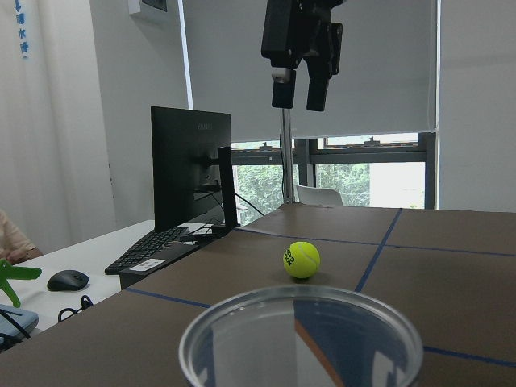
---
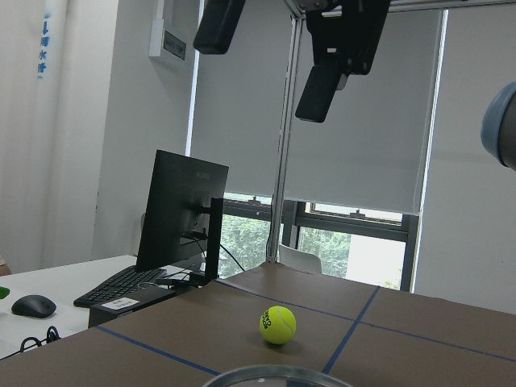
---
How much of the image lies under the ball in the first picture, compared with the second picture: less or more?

more

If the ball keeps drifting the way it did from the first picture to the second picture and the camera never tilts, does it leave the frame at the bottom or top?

bottom

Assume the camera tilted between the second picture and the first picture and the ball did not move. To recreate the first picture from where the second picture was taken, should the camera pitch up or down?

down

